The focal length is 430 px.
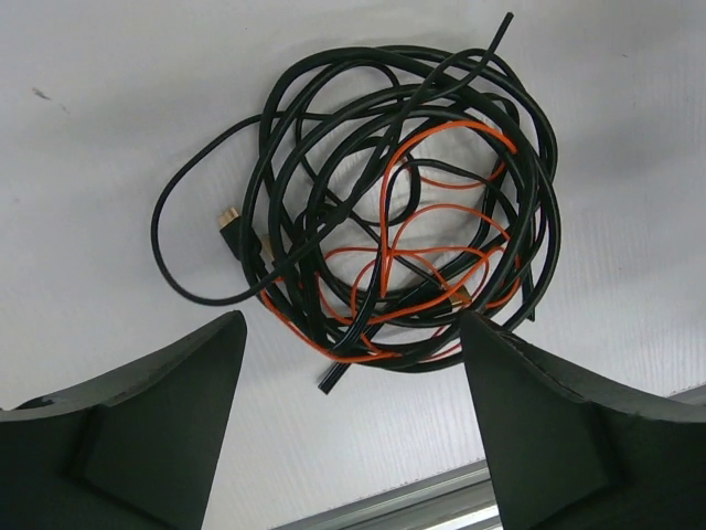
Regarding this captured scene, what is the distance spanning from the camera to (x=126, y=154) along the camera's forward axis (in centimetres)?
20.6

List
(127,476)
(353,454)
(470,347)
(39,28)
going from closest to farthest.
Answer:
(127,476) → (470,347) → (39,28) → (353,454)

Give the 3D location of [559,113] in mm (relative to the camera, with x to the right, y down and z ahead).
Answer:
(111, -86, 234)

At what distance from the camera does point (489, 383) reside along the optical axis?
0.388ft

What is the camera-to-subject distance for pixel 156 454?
8.6 cm

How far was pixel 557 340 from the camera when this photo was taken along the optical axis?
10.63 inches

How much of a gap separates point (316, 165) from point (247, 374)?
0.399 ft

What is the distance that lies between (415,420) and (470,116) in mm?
178

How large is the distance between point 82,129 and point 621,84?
0.914ft

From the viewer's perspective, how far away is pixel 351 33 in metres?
0.21

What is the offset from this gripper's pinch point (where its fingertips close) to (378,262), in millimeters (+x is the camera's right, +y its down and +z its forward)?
(12, -21, 43)

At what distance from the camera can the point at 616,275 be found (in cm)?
26.5

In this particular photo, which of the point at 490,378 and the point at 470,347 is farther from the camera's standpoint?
the point at 470,347

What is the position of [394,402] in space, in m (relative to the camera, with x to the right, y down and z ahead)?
(0.023, 0.079, 0.263)

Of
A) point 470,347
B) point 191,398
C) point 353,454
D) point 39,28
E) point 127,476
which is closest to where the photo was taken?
point 127,476

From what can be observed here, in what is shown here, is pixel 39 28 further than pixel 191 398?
Yes

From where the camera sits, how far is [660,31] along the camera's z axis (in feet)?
0.76

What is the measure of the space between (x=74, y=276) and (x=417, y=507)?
250 mm

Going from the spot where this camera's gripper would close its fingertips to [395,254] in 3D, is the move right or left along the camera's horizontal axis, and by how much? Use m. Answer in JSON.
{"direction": "right", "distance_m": 0.023}

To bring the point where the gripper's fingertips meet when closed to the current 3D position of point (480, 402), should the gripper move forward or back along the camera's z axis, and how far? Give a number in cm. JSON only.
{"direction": "back", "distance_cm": 2.3}

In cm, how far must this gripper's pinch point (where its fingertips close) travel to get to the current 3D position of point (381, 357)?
6.7

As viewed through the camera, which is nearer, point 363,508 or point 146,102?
point 146,102

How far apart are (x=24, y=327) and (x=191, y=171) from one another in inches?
4.65

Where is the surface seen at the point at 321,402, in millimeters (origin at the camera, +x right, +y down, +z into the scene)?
(-20, 77, 255)

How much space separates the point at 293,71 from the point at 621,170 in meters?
0.19

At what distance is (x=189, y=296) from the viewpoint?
22.4cm

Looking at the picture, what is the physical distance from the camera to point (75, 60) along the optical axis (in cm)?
19.3
